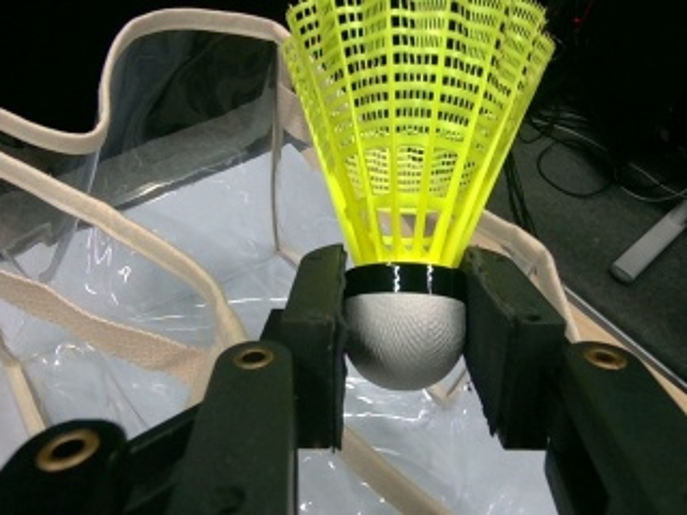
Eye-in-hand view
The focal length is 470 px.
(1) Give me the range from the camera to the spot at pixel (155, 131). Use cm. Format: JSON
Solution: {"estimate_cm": 29.9}
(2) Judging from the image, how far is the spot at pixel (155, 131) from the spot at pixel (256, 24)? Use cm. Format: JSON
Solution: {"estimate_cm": 9.6}
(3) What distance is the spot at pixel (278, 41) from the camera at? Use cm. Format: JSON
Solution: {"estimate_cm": 25.8}
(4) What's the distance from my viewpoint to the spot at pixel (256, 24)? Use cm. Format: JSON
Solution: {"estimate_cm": 25.4}
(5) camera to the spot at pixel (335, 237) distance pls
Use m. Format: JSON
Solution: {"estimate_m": 0.439}
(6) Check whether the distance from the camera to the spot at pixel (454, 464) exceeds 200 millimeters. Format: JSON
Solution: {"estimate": true}
